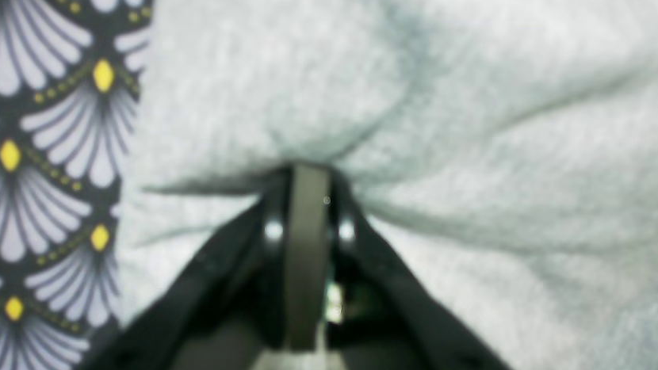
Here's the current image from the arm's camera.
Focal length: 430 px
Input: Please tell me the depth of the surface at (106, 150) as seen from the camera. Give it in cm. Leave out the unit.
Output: 10.2
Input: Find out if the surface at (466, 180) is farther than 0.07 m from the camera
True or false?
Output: true
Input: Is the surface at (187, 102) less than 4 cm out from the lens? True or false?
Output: false
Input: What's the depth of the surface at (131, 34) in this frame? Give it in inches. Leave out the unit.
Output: 3.9
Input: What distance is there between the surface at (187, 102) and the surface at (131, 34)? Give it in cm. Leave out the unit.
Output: 2.3
